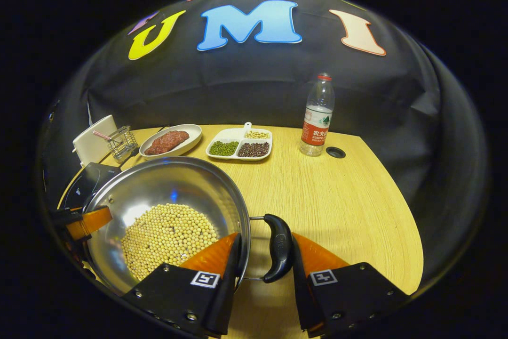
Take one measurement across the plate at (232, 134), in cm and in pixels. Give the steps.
Physical size: about 16.8 cm
Edge pixels: (210, 141), (272, 141)
Size in the image = 272 - 210 = 62 px
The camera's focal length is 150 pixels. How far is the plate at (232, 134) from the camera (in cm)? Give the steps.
Distance = focal length * physical size / size in the image = 150 * 16.8 / 62 = 40.6 cm
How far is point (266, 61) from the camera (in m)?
0.347
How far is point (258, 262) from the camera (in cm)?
16.5
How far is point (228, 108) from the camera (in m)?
0.475
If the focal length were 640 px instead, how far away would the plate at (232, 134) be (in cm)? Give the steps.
Distance = focal length * physical size / size in the image = 640 * 16.8 / 62 = 173.4 cm
